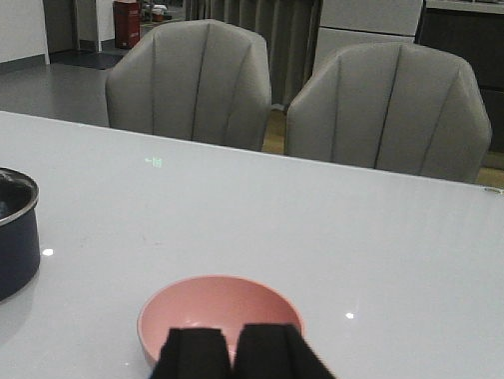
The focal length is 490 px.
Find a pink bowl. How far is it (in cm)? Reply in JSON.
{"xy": [222, 302], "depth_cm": 46.3}
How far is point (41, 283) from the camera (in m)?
0.532
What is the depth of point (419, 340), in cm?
48.6
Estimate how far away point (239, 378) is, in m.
0.095
